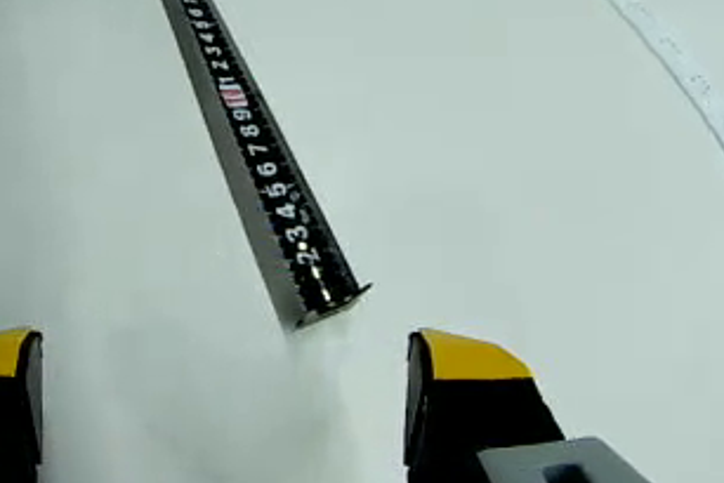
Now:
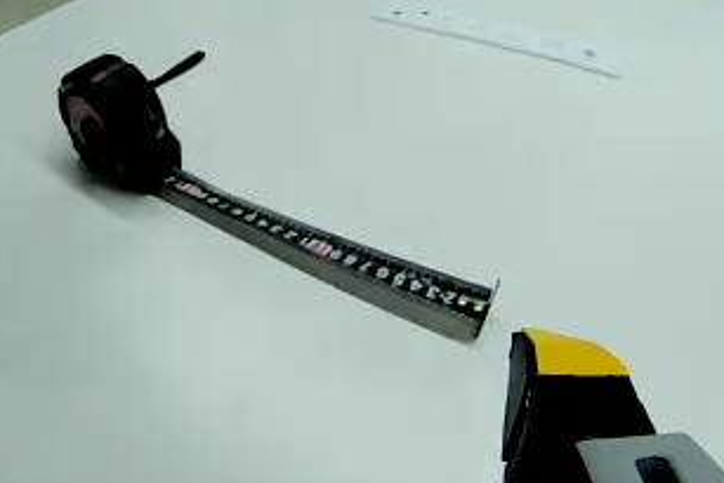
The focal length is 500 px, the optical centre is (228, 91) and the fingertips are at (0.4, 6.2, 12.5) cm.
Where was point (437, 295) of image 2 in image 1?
[298, 243]
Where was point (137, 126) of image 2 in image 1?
out of view
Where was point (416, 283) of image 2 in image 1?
[289, 209]
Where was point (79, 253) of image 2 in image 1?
out of view
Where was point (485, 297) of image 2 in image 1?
[345, 291]
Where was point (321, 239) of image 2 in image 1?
[245, 89]
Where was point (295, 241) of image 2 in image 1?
[219, 75]
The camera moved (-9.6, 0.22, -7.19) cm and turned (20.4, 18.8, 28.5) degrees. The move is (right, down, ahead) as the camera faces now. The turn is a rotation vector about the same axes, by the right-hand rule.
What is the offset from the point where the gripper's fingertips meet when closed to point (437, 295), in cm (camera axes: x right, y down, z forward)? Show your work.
Same point in image 1: (298, 243)
Lens distortion: too large to triangulate
Depth by eye ≈ 22.3 cm
Right of the camera ≈ 10.6 cm
Down from the camera ≈ 10.4 cm
Offset = (right, down, depth) - fingertips = (10.6, 10.4, 22.3) - (0.4, 6.2, 12.5) = (10.2, 4.2, 9.8) cm
Between the fingers? no
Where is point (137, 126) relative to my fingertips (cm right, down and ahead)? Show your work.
Same point in image 1: out of view, so can't triangulate
Depth by eye ≈ 32.5 cm
Right of the camera = (x - centre x) * depth / focal length = (137 - 228) * 32.5 / 500 = -5.9 cm
Down from the camera = (y - centre y) * depth / focal length = (126 - 91) * 32.5 / 500 = 2.3 cm
Offset = (right, down, depth) - fingertips = (-5.9, 2.3, 32.5) - (0.4, 6.2, 12.5) = (-6.3, -3.9, 20.0) cm
Between the fingers? no
